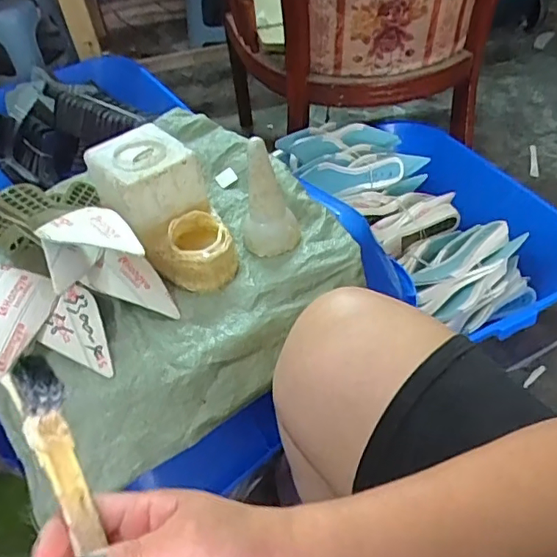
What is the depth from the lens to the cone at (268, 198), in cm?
64.5
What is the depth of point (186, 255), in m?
0.63
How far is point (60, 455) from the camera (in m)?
0.29
